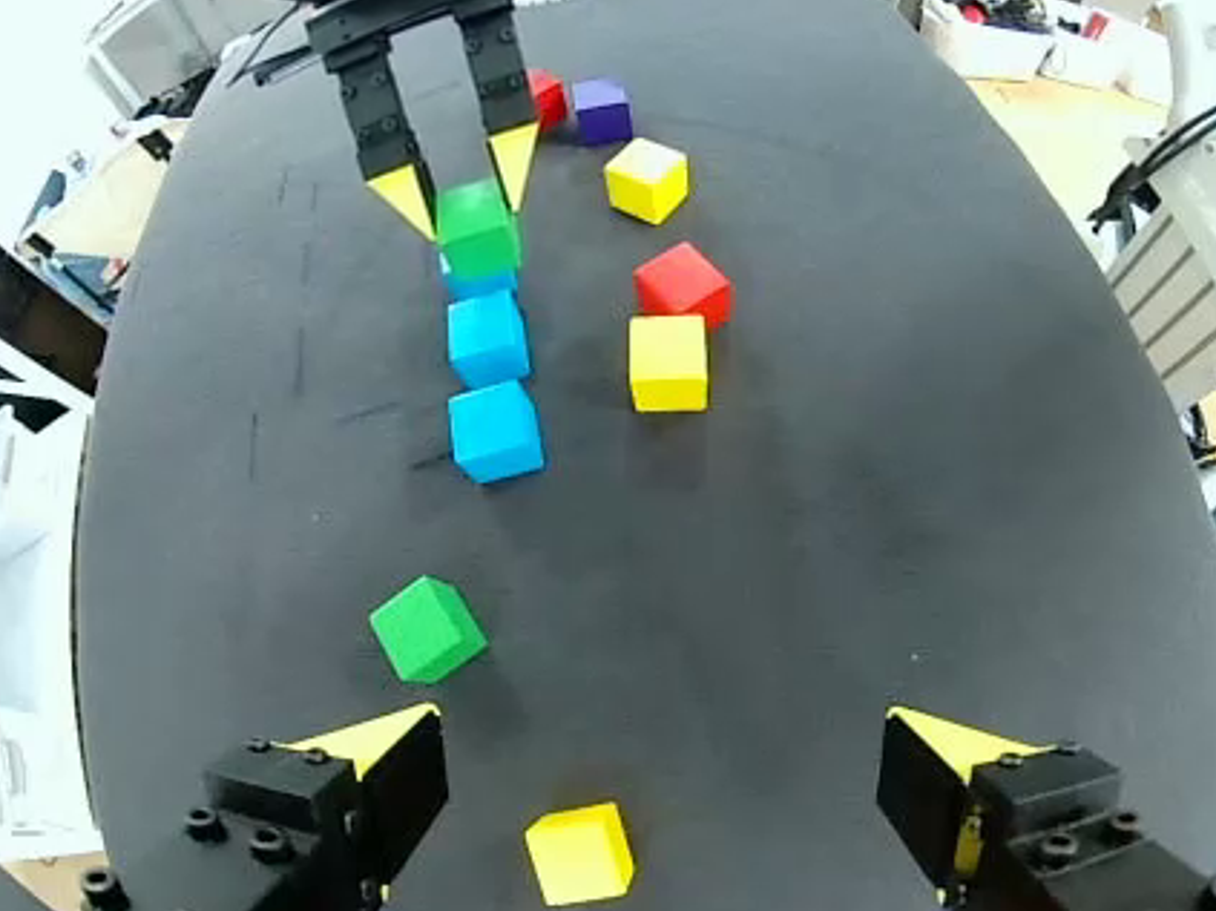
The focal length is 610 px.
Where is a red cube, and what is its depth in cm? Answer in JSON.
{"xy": [679, 283], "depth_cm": 24.7}
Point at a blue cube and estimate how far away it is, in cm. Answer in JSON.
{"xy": [495, 418], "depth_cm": 23.5}
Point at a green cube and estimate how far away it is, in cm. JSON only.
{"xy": [475, 225], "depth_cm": 21.7}
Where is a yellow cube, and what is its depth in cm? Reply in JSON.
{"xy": [579, 849], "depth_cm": 18.4}
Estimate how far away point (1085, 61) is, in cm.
125.3
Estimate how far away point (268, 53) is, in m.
0.434
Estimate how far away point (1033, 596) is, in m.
0.226
